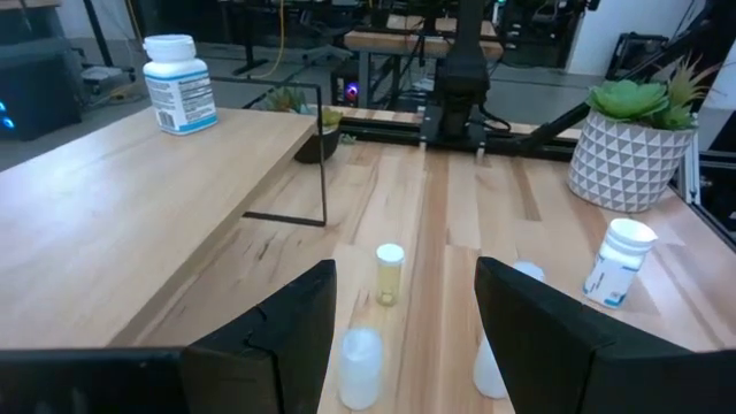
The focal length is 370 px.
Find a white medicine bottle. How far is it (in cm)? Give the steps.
Location: (177, 74)
Opposite edges: (168, 35), (188, 134)
Size in the image = √((188 - 168)² + (134 - 35)²) = 101 px
Physical size ≈ 8.8 cm
Depth = focal length · physical size / size in the image = 370 · 8.8 / 101 = 32.2 cm
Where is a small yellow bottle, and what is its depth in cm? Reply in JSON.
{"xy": [389, 253], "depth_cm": 35.2}
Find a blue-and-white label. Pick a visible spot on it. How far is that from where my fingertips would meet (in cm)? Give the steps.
Where the fingertips would meet: at (406, 276), depth ≈ 11.0 cm
Blue-and-white label: at (182, 99), depth ≈ 34.0 cm
Forward = object depth - fingertip depth = 34.0 - 11.0 = 23.0 cm
Right of the fingertips ≈ -18.4 cm
Down from the fingertips ≈ -12.2 cm
Total distance = √(forward² + right² + down²) = √(23.0² + (-18.4)² + (-12.2)²) = 31.9 cm
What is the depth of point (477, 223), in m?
0.511
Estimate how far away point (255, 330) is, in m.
0.064
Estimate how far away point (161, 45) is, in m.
0.325
